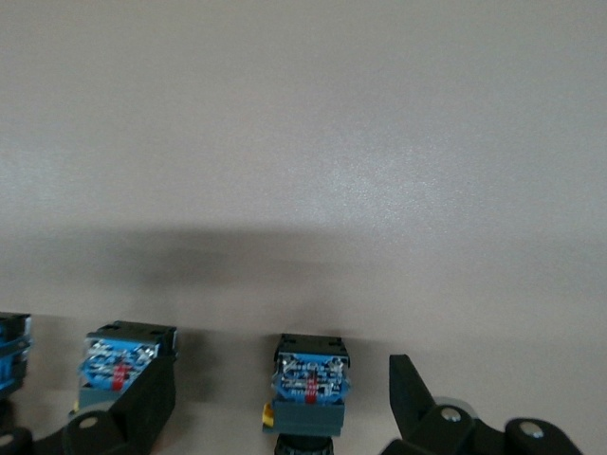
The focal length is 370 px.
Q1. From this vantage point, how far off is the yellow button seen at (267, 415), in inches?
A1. Around 6.9 in.

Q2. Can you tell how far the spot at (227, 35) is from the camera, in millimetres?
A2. Somewhere near 189 mm.

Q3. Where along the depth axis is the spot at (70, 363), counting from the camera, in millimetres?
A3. Roughly 194 mm from the viewpoint.

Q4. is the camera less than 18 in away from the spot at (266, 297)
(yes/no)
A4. yes

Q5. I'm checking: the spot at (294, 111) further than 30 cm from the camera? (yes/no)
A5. no

